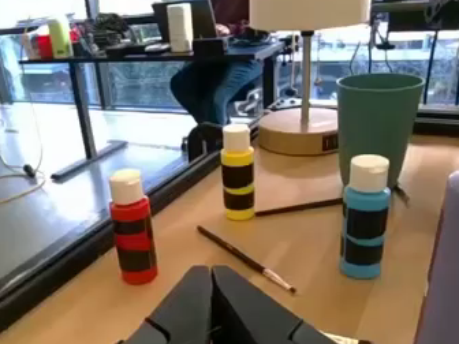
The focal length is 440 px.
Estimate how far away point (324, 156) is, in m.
0.614
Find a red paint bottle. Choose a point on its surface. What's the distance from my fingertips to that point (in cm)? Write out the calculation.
Where the fingertips would meet: pixel (206, 285), depth: about 11.0 cm
Red paint bottle: pixel (129, 208), depth: about 36.1 cm
Ahead = object depth - fingertip depth = 36.1 - 11.0 = 25.1 cm
Right of the fingertips: about -4.0 cm
Down from the fingertips: about -1.9 cm
Total distance = sqrt(ahead^2 + right^2 + down^2) = sqrt(25.1^2 + (-4.0)^2 + (-1.9)^2) = 25.5 cm
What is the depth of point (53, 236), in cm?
226.7
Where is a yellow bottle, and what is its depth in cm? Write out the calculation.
Pixel: (238, 153)
Edges: (236, 124), (239, 220)
Size in the image = sqrt((239 - 236)^2 + (220 - 124)^2) = 96 px
Real size: about 10.2 cm
Depth = focal length * real size / size in the image = 440 * 10.2 / 96 = 46.8 cm
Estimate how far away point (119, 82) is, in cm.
426.7
